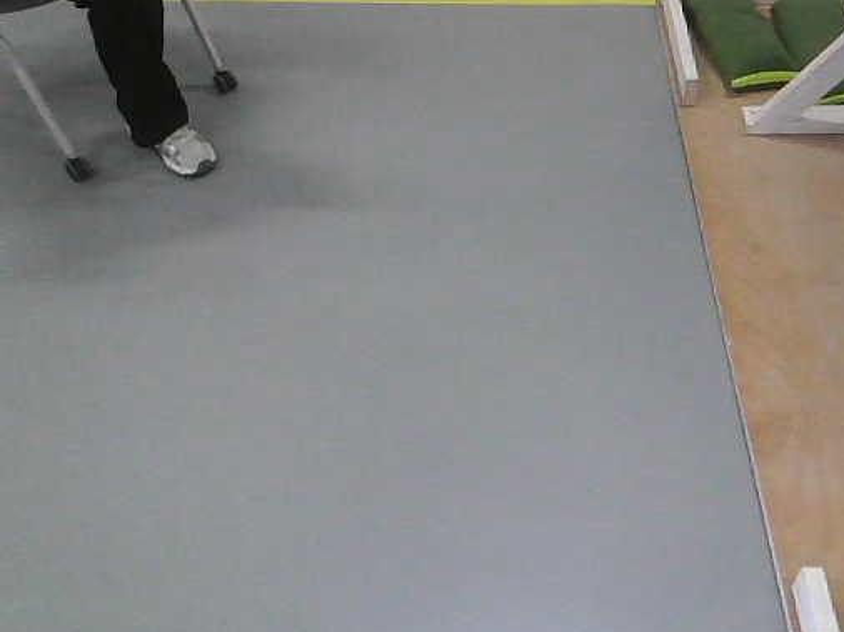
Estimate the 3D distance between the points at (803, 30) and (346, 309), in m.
1.499
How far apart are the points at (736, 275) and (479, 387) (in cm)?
60.1
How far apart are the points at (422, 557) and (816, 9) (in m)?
1.866
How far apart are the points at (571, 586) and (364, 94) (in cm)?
144.7
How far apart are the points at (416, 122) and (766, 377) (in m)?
1.117
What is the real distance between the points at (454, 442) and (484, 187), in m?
0.713
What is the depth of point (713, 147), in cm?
203.1
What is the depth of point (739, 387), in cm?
156.4
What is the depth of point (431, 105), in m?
2.184
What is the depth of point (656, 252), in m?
1.821
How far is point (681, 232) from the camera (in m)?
1.864
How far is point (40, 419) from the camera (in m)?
1.563
